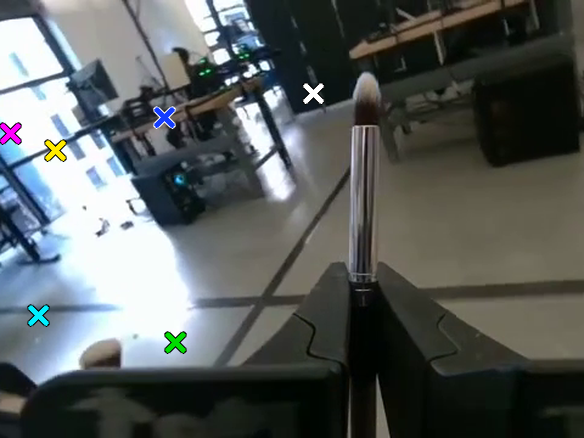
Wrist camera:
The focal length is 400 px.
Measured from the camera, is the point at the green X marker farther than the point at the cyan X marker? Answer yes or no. No
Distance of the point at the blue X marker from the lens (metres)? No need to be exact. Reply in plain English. The camera is 3.2 metres from the point at the blue X marker.
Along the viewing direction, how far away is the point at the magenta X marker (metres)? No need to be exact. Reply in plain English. About 4.4 metres.
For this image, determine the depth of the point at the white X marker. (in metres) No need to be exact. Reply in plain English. About 4.9 metres from the camera.
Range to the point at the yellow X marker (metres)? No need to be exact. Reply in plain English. I'd say 4.6 metres.
